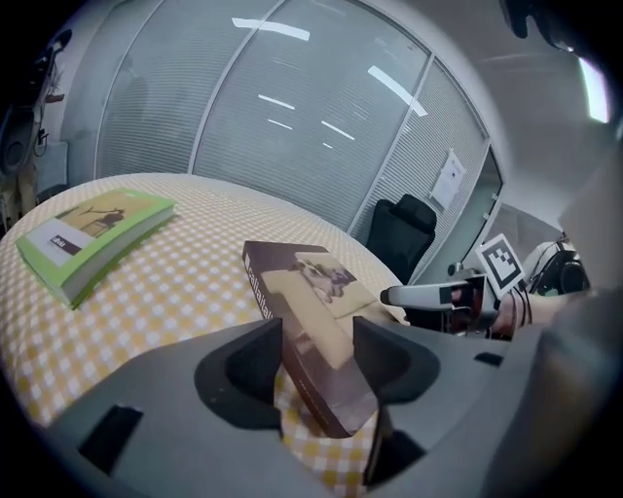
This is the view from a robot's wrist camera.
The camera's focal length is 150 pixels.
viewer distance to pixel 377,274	0.395 m.
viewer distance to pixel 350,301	0.187 m.
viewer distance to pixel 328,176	0.825 m.
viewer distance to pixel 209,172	0.689 m.
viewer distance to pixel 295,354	0.101 m.
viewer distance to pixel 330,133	0.704 m.
